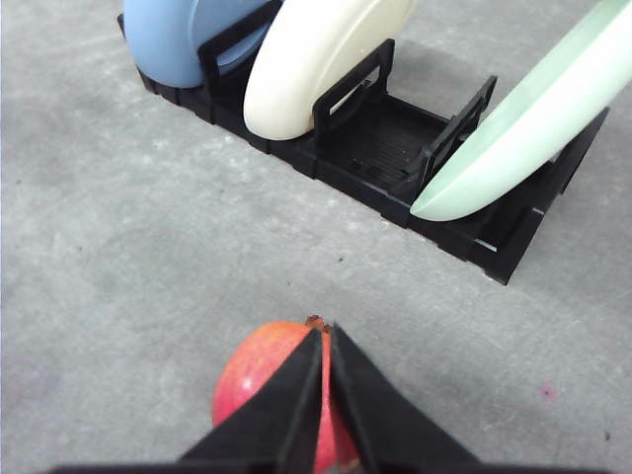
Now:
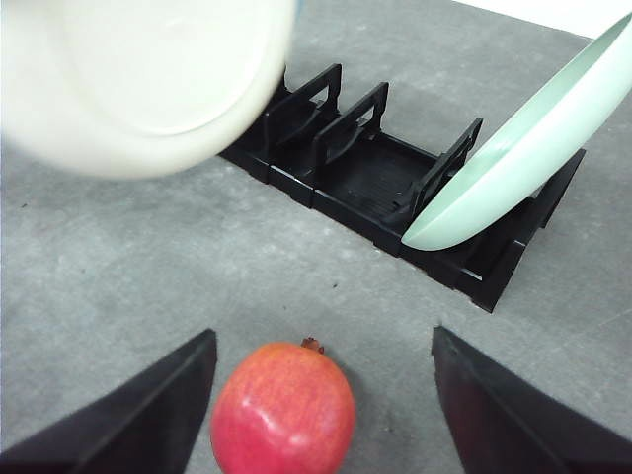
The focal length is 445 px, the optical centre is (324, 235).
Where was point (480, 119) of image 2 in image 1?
[494, 78]
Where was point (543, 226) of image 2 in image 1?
[562, 192]
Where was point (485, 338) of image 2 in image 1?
[499, 311]
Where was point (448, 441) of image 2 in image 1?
[460, 420]
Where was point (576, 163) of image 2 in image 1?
[598, 123]
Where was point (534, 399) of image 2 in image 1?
on the gripper
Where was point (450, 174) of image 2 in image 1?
[462, 138]
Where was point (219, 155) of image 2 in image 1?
[217, 124]
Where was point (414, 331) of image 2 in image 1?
[424, 306]
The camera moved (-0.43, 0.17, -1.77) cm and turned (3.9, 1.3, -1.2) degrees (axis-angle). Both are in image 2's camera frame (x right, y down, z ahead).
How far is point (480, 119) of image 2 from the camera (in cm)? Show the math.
Same point in image 1: (494, 78)
Lens distortion: small
Corrected for the turn = (494, 78) rotated by (-3.9, -1.3, 1.2) degrees = (482, 116)
Parallax in y = 116 − 119 = -3 px, too small to triangulate
Depth ≈ 36.7 cm
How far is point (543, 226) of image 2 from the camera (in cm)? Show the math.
Same point in image 1: (562, 192)
Lens distortion: small
Corrected for the turn = (562, 192) rotated by (-3.9, -1.3, 1.2) degrees = (549, 228)
Parallax in x = 549 − 543 = 6 px, too small to triangulate
Depth ≈ 39.0 cm
